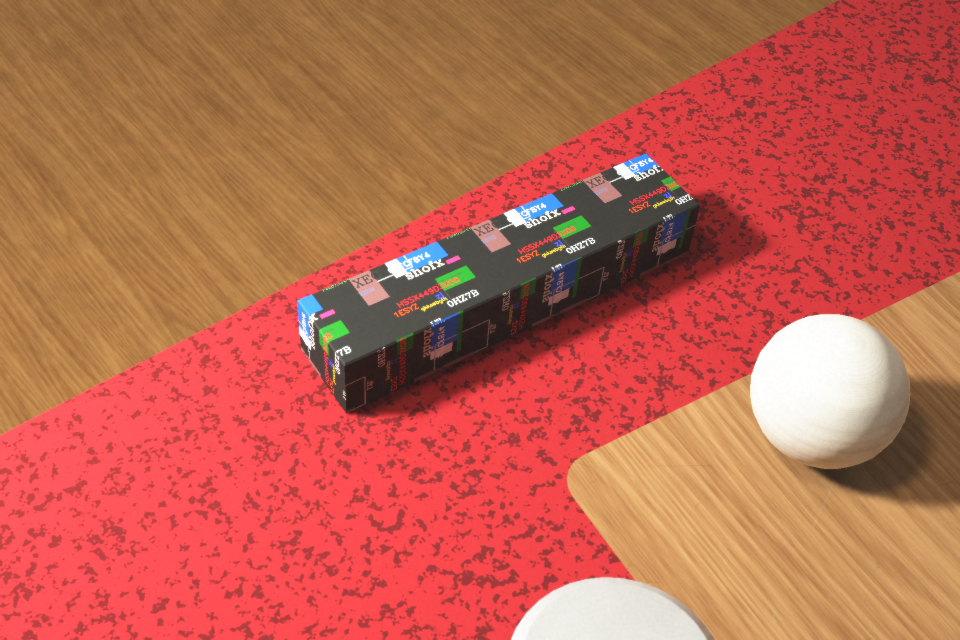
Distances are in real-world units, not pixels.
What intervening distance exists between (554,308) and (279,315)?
0.131 meters

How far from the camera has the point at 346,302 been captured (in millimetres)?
573

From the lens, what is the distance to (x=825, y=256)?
0.659m

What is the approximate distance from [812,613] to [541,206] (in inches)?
8.84

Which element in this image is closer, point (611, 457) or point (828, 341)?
point (828, 341)

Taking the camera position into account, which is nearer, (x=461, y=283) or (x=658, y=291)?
(x=461, y=283)

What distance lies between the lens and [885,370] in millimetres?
530

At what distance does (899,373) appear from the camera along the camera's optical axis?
53.5 cm

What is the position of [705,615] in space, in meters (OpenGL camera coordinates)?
(0.091, -0.120, -0.522)

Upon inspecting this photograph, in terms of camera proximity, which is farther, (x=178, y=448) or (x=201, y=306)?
(x=201, y=306)

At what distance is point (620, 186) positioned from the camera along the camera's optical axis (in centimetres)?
63.2

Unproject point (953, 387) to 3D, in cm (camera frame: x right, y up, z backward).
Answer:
(22.3, -3.2, -60.6)

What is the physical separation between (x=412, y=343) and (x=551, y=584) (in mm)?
121

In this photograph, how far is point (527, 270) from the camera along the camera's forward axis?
59.2cm

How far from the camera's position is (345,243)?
6.290ft

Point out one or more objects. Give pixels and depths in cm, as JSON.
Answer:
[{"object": "ball", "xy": [830, 391], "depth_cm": 52.6}]

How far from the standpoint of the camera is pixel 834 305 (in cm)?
63.7

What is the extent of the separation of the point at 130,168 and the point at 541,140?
0.650 metres
